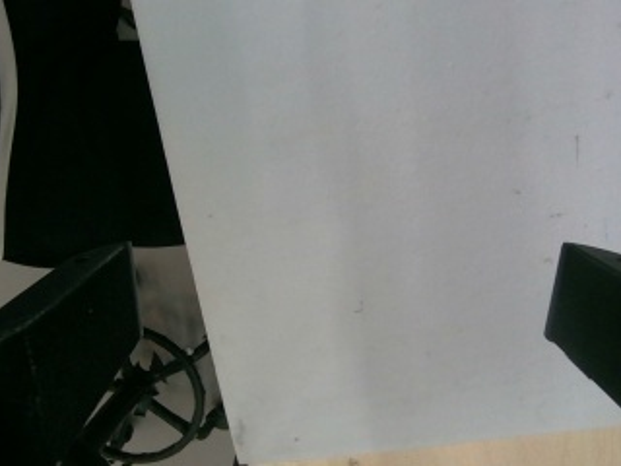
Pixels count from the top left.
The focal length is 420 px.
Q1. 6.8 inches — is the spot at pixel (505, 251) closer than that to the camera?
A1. no

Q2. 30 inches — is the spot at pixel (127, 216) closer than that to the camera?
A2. yes

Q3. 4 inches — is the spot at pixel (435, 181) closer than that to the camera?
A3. no

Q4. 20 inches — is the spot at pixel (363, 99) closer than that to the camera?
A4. yes

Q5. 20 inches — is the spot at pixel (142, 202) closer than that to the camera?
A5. yes

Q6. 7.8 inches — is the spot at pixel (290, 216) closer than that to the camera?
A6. no

